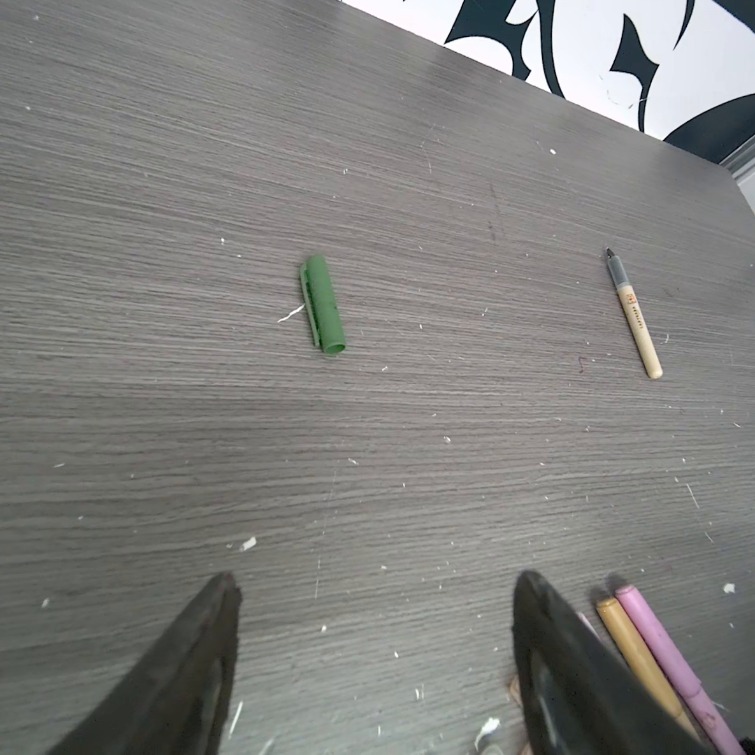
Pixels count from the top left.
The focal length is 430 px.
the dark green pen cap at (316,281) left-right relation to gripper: left
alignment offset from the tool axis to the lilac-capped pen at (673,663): 17 centimetres to the right; 16 centimetres down
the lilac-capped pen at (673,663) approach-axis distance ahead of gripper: 8 centimetres
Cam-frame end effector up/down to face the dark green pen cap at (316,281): up
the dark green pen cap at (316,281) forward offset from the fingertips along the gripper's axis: 18 centimetres
